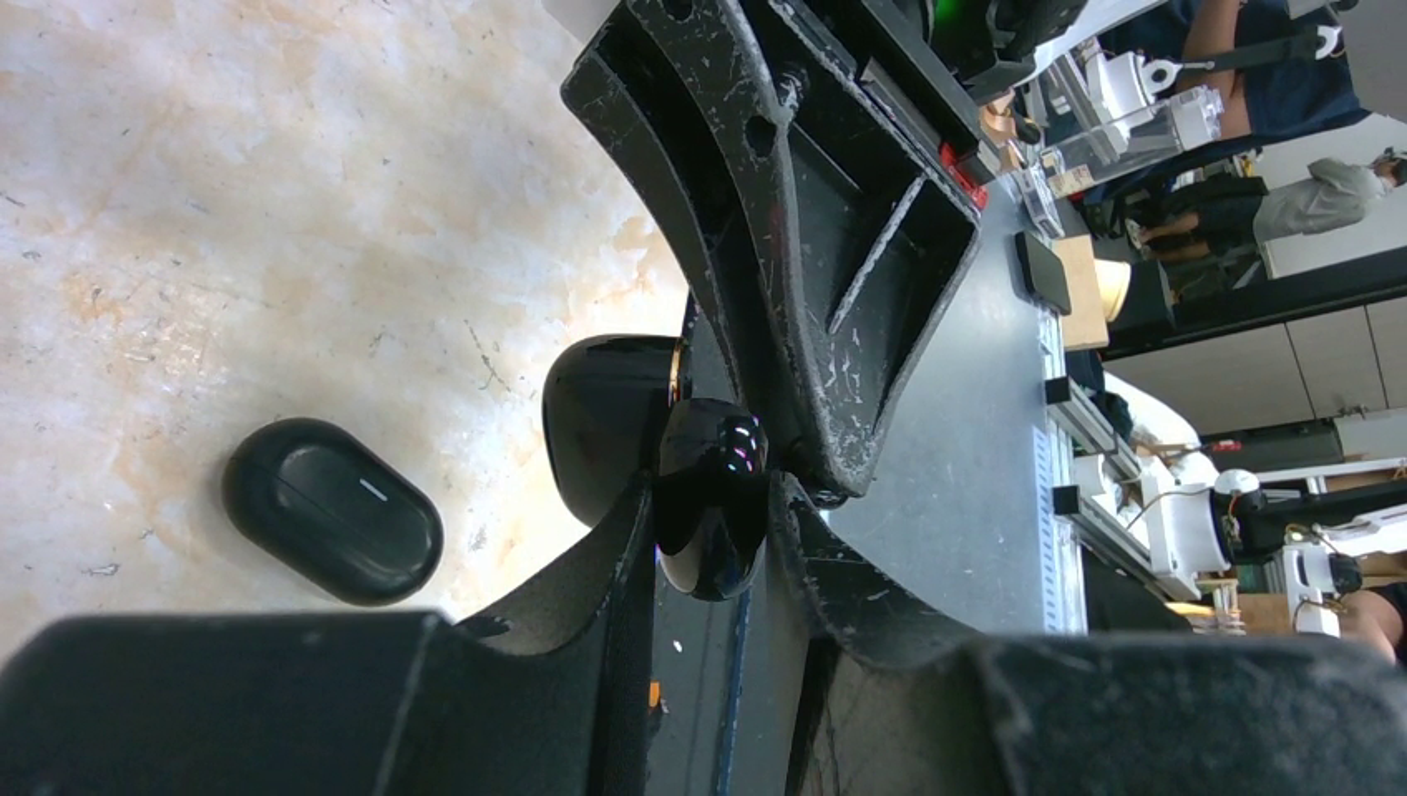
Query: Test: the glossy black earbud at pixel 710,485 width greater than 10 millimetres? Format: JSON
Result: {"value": true}
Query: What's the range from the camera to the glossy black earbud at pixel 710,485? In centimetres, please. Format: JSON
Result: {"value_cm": 12.7}
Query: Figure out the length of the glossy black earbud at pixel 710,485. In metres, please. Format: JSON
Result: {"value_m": 0.038}
